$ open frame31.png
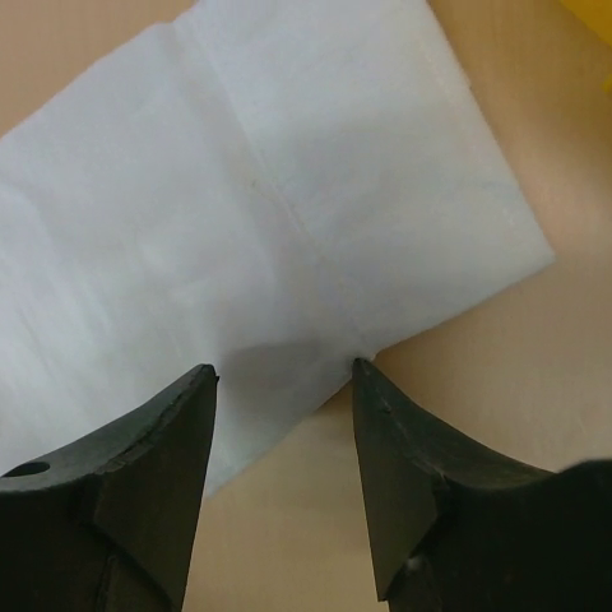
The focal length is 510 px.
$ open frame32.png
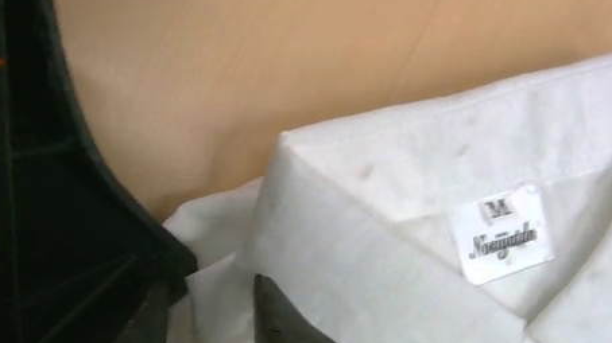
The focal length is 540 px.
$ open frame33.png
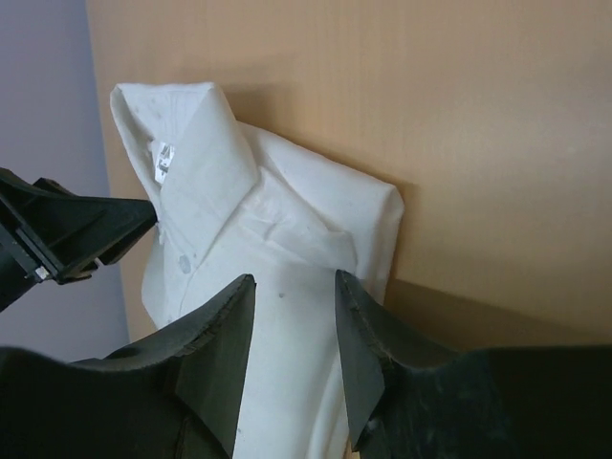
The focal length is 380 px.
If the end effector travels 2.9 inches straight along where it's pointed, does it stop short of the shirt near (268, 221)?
no
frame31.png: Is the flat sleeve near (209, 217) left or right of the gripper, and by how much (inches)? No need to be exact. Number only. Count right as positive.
-1
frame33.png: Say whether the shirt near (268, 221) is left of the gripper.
yes
